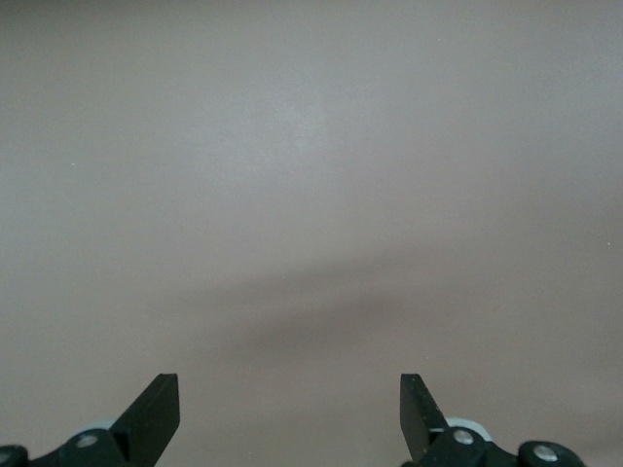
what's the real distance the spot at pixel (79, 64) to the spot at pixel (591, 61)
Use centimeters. 75.2 cm
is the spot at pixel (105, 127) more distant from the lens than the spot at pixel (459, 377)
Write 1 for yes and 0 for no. 0
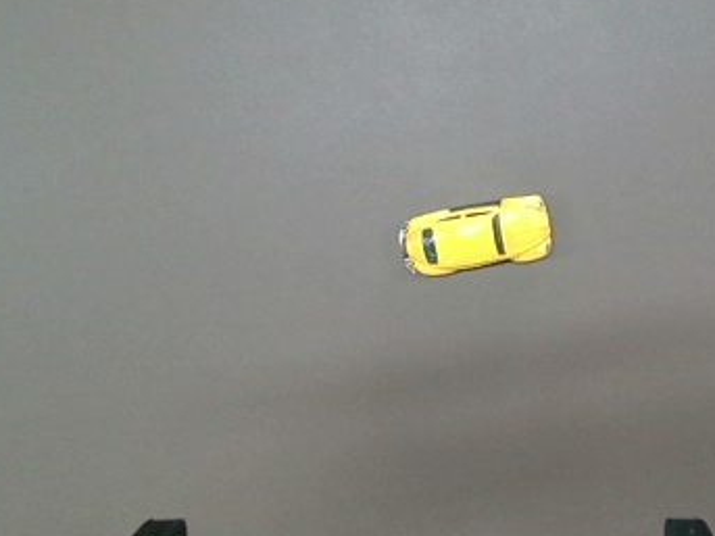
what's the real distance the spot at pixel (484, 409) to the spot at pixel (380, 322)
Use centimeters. 10.4 cm
